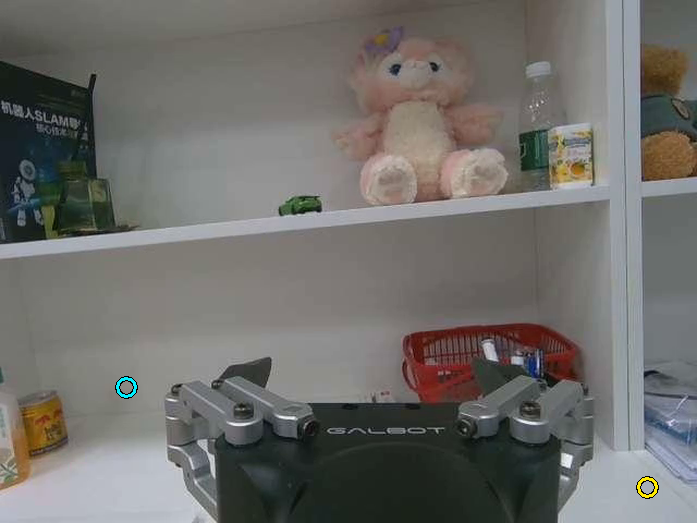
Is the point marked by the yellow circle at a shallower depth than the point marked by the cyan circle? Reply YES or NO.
YES
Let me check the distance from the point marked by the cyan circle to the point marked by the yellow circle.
~33.3 inches
